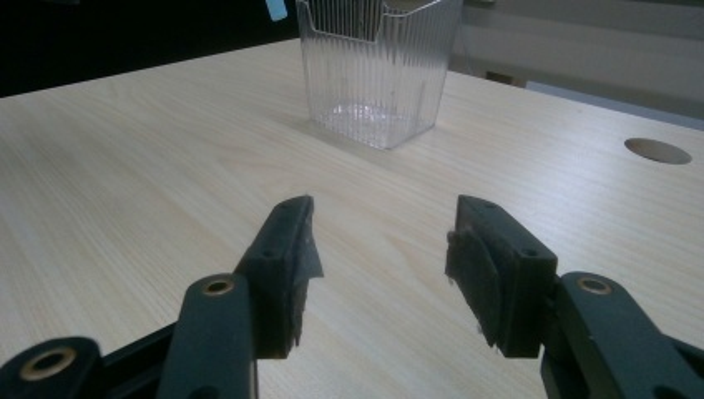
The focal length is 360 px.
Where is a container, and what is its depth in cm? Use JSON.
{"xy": [374, 42], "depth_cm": 26.0}
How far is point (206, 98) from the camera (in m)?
0.39
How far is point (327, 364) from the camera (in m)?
0.15
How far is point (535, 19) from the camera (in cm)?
143.1
